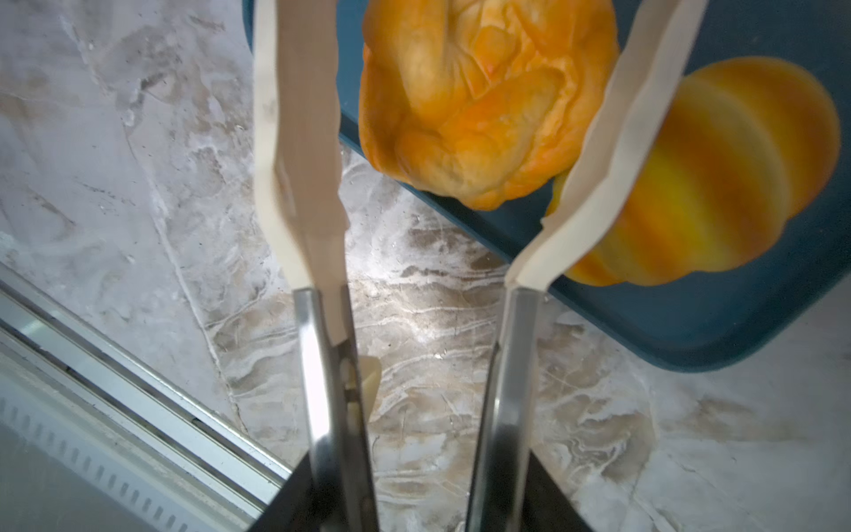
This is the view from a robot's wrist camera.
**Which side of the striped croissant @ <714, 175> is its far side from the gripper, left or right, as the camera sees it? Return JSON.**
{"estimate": "right"}

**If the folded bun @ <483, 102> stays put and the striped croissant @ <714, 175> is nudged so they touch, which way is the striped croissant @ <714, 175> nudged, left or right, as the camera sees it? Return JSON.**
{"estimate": "left"}

